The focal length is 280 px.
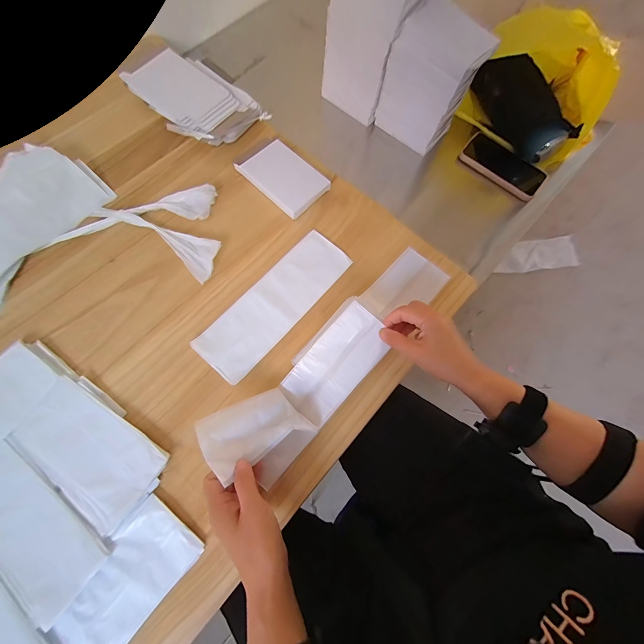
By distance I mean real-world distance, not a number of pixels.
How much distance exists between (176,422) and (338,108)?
26.27 inches

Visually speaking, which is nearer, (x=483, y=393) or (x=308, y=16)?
(x=483, y=393)

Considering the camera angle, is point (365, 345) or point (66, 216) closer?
point (365, 345)

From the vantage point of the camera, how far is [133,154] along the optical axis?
1.648 feet

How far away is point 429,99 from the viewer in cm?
48.8

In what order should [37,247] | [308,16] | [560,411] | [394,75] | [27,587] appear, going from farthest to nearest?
[308,16] > [394,75] > [37,247] > [27,587] > [560,411]

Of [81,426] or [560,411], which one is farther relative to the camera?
[81,426]

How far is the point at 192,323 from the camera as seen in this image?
40.8 cm

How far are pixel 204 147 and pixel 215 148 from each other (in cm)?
1.9

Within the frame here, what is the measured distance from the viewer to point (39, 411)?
355 millimetres

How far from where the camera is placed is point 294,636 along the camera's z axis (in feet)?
0.752

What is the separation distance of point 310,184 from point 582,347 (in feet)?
4.155

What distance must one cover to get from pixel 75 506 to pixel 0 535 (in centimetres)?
7.9

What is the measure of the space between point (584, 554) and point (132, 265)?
0.644m

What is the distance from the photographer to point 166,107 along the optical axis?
0.483 meters

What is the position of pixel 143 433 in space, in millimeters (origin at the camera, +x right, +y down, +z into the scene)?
(-221, 139, 348)

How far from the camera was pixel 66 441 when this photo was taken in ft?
1.130

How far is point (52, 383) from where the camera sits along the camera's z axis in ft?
1.182

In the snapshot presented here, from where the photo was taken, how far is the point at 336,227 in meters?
0.459

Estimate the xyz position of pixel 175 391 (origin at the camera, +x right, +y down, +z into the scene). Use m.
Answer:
(-0.196, 0.094, 0.376)

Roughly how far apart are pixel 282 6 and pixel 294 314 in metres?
0.776

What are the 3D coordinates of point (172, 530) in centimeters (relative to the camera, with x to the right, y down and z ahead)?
(-17.2, 24.0, 32.2)

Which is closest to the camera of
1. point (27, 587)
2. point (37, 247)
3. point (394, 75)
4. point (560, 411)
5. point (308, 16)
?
point (560, 411)
